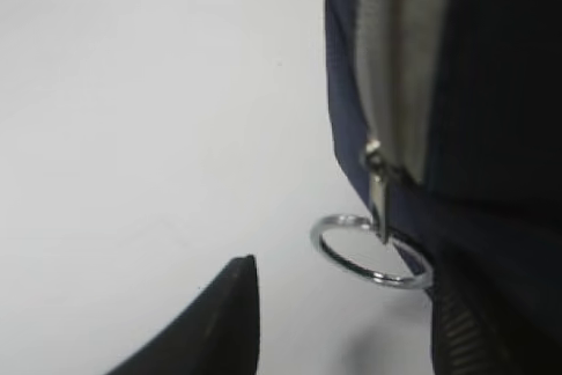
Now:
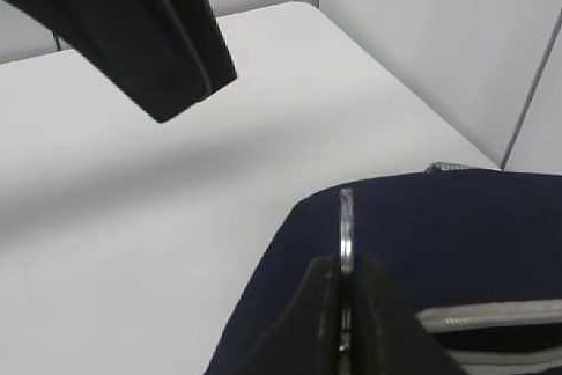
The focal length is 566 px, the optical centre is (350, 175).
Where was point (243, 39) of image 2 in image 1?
out of view
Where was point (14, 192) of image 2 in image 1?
out of view
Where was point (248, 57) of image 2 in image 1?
out of view
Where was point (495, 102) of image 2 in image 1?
out of view
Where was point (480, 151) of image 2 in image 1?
out of view
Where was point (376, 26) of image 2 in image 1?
out of view
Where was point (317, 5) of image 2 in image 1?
out of view
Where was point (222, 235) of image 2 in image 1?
out of view
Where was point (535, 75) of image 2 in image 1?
out of view
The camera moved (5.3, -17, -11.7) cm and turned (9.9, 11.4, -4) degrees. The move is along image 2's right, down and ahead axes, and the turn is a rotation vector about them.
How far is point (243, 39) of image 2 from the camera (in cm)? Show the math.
In image 1: out of view, so can't triangulate
Depth by eye ≈ 73.1 cm
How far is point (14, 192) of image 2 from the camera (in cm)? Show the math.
In image 1: out of view, so can't triangulate
Depth by eye ≈ 50.9 cm
